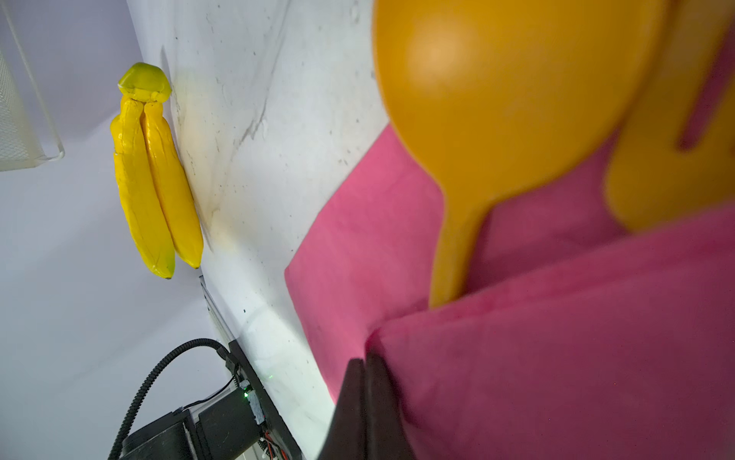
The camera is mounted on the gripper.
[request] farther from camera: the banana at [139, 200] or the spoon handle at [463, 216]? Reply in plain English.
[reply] The banana, I'd say.
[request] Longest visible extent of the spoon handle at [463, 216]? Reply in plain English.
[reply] I'd put the spoon handle at [463, 216] at 2.4 cm.
